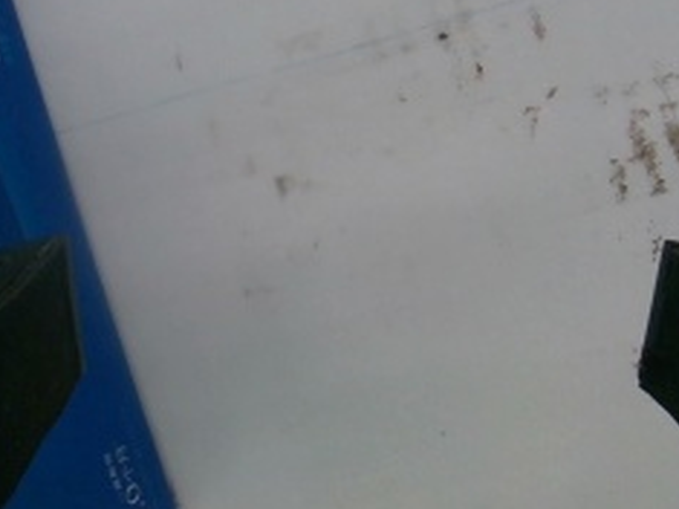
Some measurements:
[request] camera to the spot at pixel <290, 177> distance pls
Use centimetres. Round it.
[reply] 23
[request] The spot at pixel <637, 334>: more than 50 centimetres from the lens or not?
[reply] No
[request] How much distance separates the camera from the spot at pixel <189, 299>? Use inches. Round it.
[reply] 9
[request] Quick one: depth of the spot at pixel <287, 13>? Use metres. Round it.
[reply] 0.22
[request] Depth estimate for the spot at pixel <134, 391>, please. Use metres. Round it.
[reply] 0.24
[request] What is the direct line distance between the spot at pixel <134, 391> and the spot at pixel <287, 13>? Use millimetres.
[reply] 154
